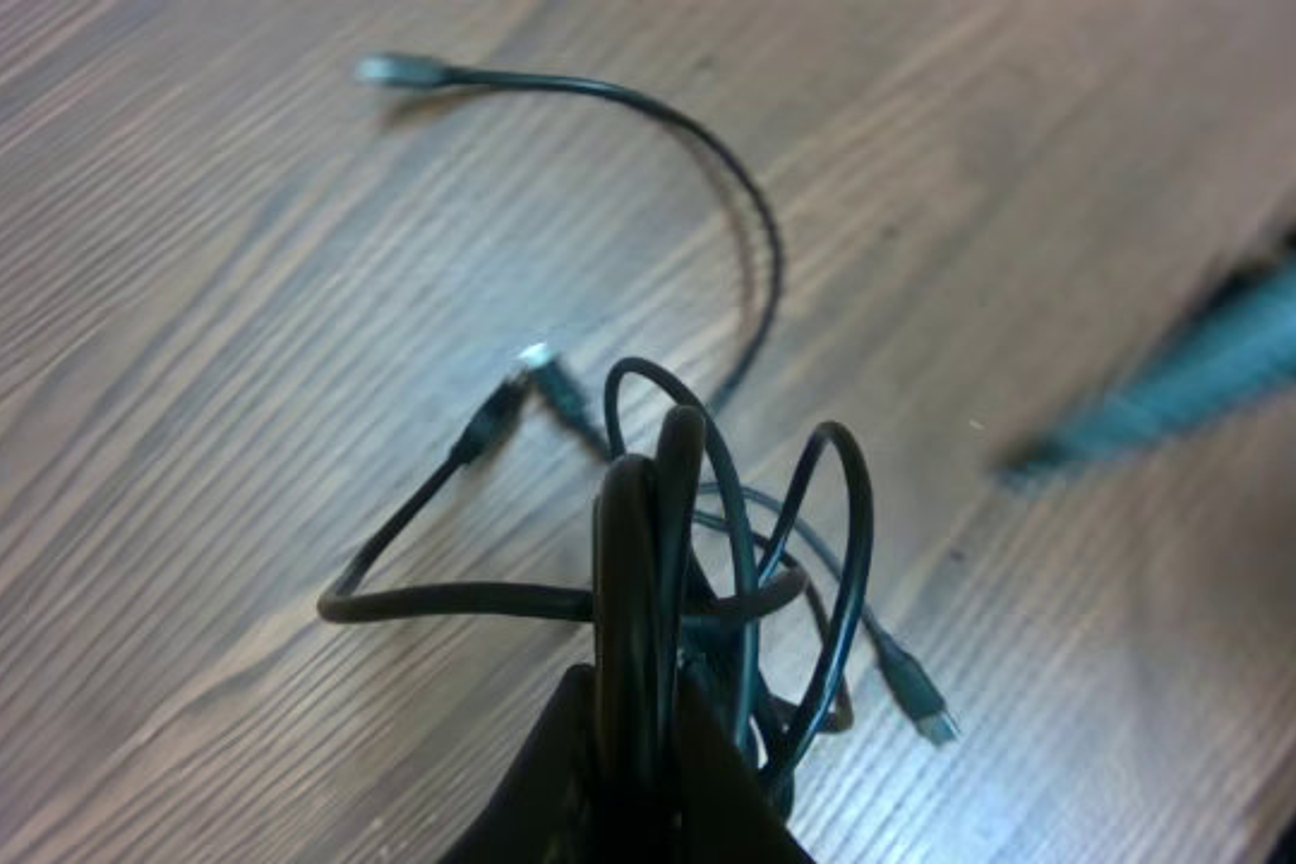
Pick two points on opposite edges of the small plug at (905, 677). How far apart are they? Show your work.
Actual size ≈ 5.4 cm
Opposite edges: (876, 634), (948, 742)
Size in the image = √((948 - 876)² + (742 - 634)²) = 130 px
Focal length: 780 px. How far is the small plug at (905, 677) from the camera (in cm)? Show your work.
Distance from the camera = focal length · actual size / size in the image = 780 · 5.4 / 130 = 32.4 cm
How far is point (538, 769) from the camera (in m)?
0.067
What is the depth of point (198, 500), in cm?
28.6
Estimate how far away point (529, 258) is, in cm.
31.2
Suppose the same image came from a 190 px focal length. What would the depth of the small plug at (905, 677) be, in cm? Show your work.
Distance from the camera = focal length · actual size / size in the image = 190 · 5.4 / 130 = 7.9 cm
